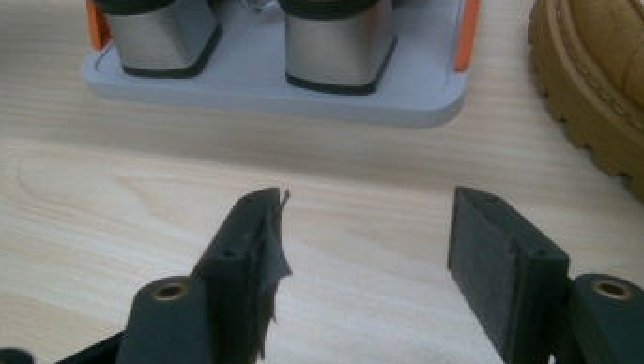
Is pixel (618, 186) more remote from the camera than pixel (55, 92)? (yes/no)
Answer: no
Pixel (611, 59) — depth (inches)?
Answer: roughly 6.2 inches
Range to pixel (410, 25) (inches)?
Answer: roughly 9.5 inches
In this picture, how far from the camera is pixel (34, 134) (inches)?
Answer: roughly 9.9 inches
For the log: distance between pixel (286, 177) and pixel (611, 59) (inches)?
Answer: roughly 5.7 inches
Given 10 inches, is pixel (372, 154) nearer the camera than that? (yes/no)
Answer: yes
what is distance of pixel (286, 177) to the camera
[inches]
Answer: roughly 7.9 inches
